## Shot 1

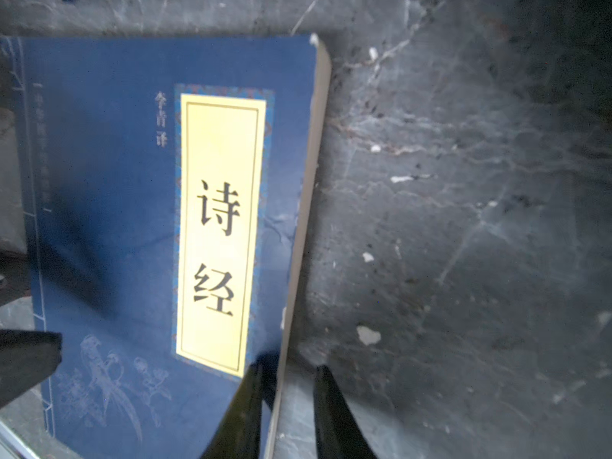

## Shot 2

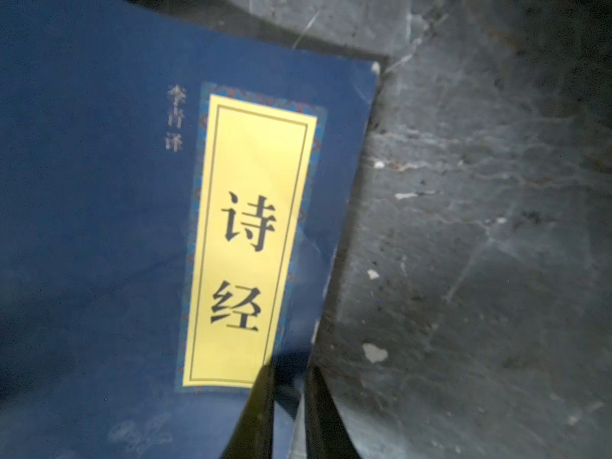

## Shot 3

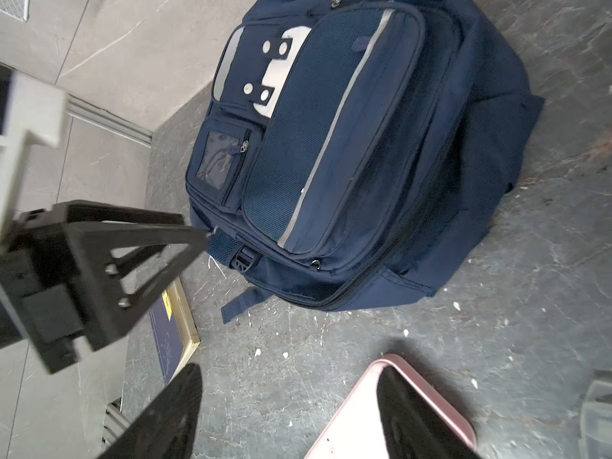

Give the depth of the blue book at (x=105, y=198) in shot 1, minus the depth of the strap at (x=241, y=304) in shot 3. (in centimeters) -29.1
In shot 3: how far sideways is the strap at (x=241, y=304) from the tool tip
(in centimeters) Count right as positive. -7.3
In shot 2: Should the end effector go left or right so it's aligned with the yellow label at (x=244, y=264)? left
